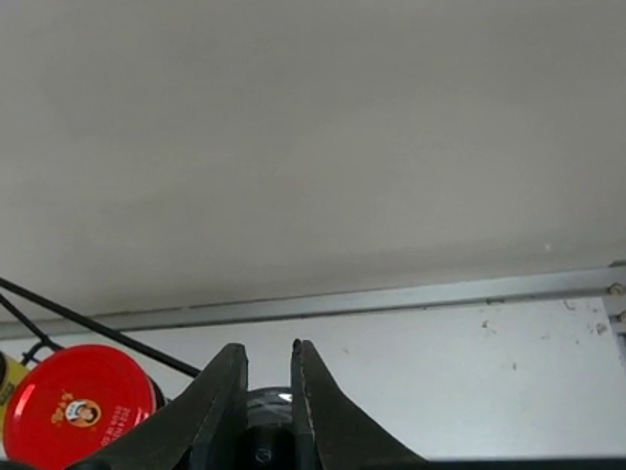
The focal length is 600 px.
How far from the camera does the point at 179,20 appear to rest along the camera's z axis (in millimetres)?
343

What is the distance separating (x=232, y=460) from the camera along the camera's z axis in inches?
4.01

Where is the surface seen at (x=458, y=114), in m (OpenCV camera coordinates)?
(0.100, -0.082, 0.420)

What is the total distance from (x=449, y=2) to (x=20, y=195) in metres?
0.333

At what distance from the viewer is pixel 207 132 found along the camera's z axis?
41.5 centimetres

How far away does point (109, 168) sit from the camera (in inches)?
17.13

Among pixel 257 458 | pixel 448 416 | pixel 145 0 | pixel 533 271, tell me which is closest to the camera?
pixel 257 458

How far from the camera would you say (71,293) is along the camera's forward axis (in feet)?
1.874

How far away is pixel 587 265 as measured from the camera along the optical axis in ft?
1.957

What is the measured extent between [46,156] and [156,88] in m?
0.105

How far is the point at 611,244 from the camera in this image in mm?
571

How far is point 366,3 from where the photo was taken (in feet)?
1.133

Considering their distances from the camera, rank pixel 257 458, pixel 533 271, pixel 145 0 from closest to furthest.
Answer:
pixel 257 458, pixel 145 0, pixel 533 271

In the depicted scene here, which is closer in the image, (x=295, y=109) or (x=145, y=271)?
(x=295, y=109)

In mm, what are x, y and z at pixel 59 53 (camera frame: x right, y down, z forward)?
(-149, -107, 353)

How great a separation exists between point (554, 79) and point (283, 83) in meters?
0.177

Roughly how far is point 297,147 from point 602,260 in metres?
0.349

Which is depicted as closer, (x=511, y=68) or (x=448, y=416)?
(x=511, y=68)

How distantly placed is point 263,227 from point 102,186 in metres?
0.135

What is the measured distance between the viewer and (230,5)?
338mm

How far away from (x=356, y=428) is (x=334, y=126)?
0.347 m

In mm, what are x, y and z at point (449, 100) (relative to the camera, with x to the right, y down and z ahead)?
(91, -89, 409)

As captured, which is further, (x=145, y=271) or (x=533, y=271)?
(x=533, y=271)
